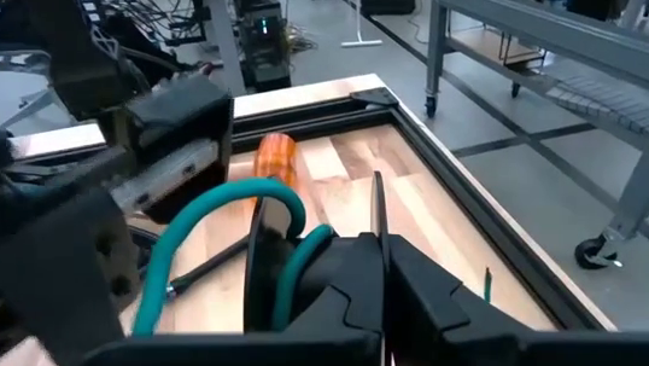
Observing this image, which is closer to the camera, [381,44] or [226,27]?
[226,27]

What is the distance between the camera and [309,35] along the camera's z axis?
3.55m

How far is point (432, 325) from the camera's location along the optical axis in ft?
0.20

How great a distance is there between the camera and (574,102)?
48.13 inches

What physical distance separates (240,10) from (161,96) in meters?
2.62

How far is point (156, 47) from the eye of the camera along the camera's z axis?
2392 mm

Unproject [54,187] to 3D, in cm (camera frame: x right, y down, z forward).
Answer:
(-7.3, 0.1, 10.9)

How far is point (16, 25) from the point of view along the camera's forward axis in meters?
2.04

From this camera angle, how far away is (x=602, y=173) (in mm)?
1680

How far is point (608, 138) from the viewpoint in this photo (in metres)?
1.90

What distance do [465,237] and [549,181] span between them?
5.054ft

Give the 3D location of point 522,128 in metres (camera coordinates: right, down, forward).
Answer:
(1.065, -0.292, 2.043)

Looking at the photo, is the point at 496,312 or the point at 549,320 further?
the point at 549,320

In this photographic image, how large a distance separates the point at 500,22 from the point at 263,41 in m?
1.60

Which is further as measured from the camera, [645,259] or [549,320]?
[645,259]

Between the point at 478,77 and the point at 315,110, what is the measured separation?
232.4cm

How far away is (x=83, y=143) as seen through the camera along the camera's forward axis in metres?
0.58
